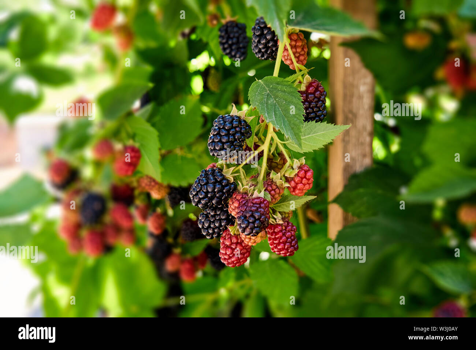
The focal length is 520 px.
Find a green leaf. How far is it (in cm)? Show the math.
Location: (328, 22)
Edge pixels: (288, 19), (376, 33)
Span in pixels = sqrt((376 - 288)**2 + (33 - 19)**2) = 89 px
True span ~ 4.7 cm
Depth = focal length * true span / span in pixels = 520 * 4.7 / 89 = 27.5 cm
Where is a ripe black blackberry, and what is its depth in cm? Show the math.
Location: (211, 188)
Edge pixels: (190, 198), (234, 182)
Span in pixels = sqrt((234 - 190)**2 + (198 - 182)**2) = 47 px
True span ~ 2.4 cm
Depth = focal length * true span / span in pixels = 520 * 2.4 / 47 = 26.6 cm
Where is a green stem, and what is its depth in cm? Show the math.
Location: (266, 151)
Edge pixels: (260, 183), (271, 123)
Span in pixels = sqrt((271 - 260)**2 + (183 - 123)**2) = 61 px
True span ~ 3.0 cm
Depth = focal length * true span / span in pixels = 520 * 3.0 / 61 = 25.6 cm
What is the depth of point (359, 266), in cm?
40.2
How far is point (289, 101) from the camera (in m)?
0.254
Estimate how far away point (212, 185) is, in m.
0.263
